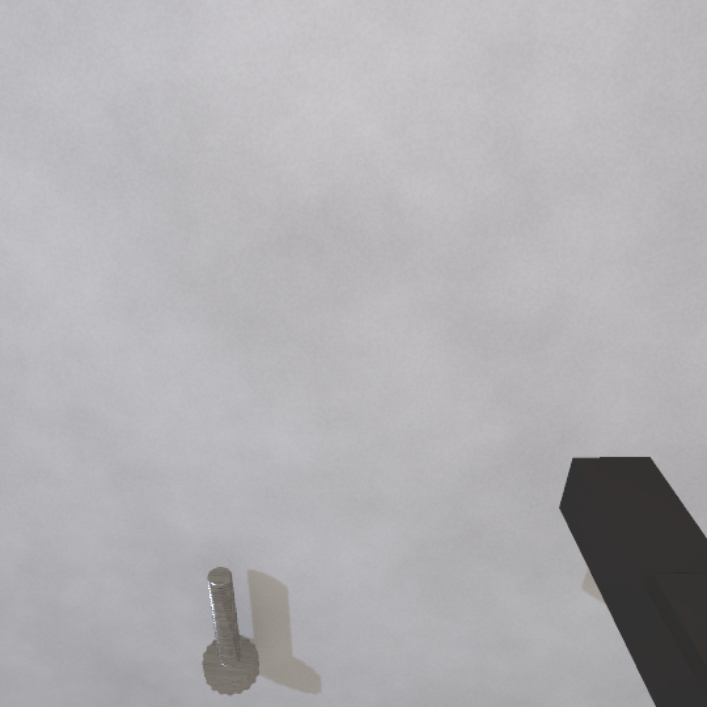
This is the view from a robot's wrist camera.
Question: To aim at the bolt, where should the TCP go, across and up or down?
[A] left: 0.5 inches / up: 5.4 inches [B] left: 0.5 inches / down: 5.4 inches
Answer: [B] left: 0.5 inches / down: 5.4 inches

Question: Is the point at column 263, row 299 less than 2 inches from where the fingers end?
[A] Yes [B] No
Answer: [B] No

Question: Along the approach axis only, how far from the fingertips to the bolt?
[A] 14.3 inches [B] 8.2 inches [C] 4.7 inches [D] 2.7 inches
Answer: [D] 2.7 inches

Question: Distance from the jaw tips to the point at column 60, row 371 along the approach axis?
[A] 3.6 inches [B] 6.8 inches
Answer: [A] 3.6 inches

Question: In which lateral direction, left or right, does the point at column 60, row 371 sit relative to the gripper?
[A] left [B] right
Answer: [A] left

